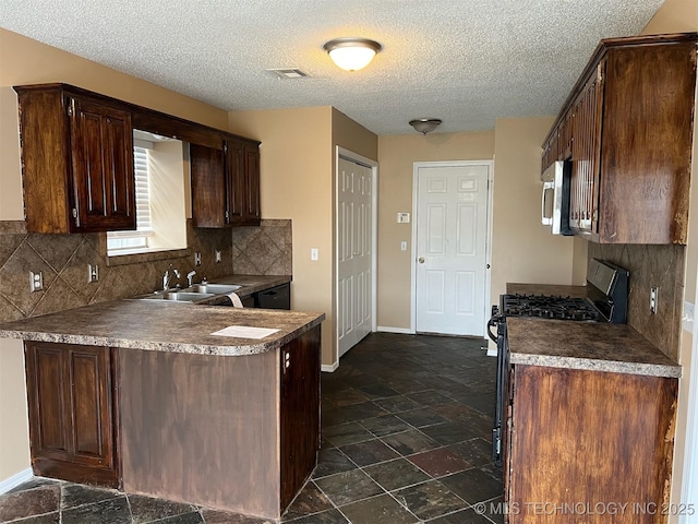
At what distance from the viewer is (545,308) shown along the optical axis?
317 cm

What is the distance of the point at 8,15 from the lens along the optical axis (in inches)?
96.9

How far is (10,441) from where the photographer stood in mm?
2703

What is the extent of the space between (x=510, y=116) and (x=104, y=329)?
408 cm

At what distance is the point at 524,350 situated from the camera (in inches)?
84.3

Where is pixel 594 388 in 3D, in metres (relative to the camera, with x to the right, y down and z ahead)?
(1.02, 0.52, 2.05)

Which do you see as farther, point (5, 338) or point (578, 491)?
point (5, 338)

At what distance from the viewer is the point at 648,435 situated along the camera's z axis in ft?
6.61

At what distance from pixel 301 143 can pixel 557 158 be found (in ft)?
7.43

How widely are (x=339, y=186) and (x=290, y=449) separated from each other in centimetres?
287

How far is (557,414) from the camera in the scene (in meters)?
2.10

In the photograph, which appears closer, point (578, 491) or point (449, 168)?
point (578, 491)

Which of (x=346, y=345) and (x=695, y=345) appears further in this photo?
(x=346, y=345)

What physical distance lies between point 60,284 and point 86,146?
0.85 metres

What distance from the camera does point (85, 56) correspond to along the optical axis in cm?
310

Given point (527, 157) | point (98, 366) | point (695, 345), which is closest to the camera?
point (695, 345)

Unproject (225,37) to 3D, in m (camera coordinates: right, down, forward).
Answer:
(-0.69, -1.26, 2.76)

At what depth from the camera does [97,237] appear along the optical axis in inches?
129

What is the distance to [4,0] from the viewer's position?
229cm

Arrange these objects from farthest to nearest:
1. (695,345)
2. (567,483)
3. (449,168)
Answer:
(449,168) → (567,483) → (695,345)

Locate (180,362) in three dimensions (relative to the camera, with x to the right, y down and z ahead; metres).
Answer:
(-0.85, 0.51, 2.49)

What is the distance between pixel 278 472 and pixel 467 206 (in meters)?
4.28

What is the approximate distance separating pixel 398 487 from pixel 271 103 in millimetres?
3297
